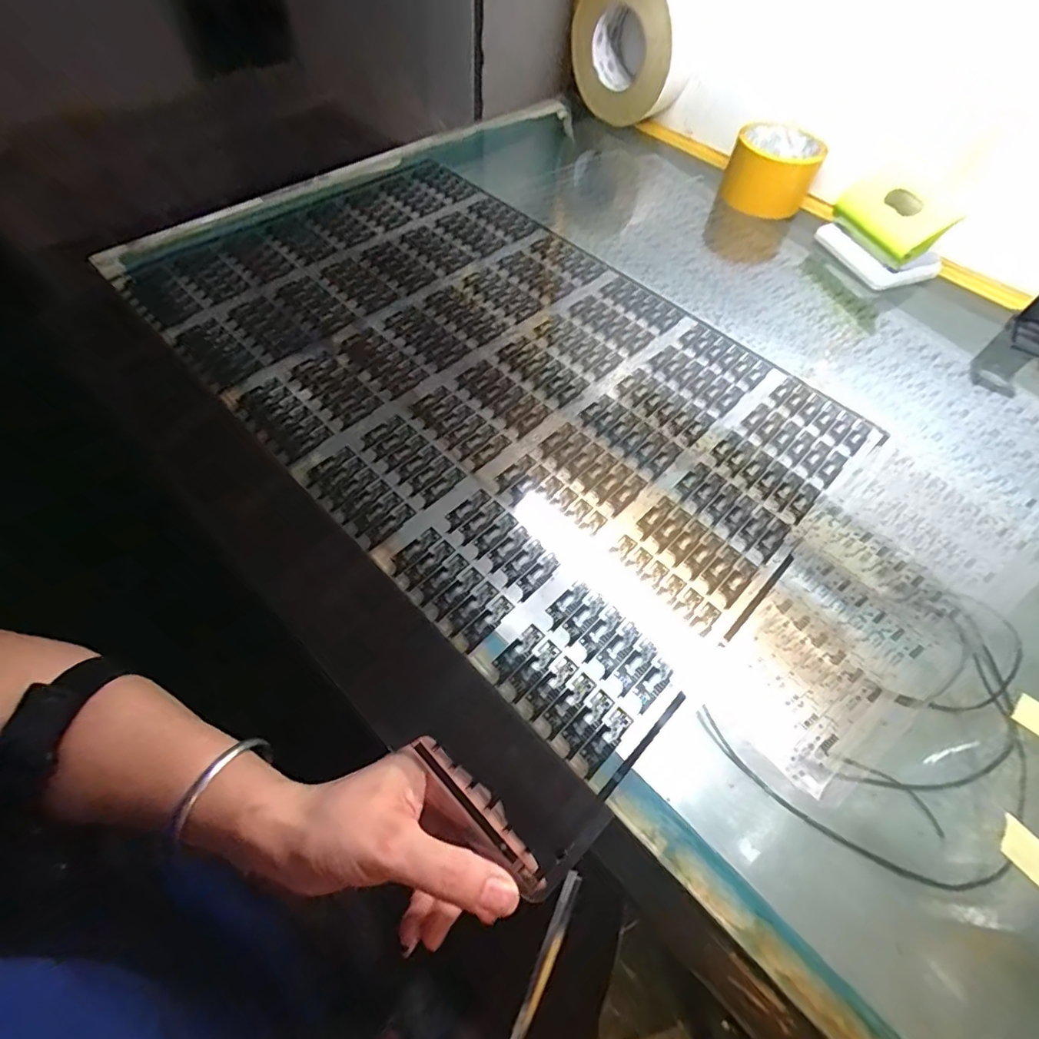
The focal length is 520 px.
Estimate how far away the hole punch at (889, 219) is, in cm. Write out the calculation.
Endpoints: (927, 173), (856, 279)
True size ≈ 12.3 cm
Apparent size = √((927 − 856)² + (279 − 173)²) = 128 px
Distance from the camera = focal length × true size ÷ apparent size = 520 × 12.3 ÷ 128 = 50.0 cm
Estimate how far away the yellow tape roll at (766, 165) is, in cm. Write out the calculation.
Endpoints: (789, 125), (752, 217)
True size ≈ 10.7 cm
Apparent size = √((789 − 752)² + (217 − 125)²) = 99 px
Distance from the camera = focal length × true size ÷ apparent size = 520 × 10.7 ÷ 99 = 56.2 cm
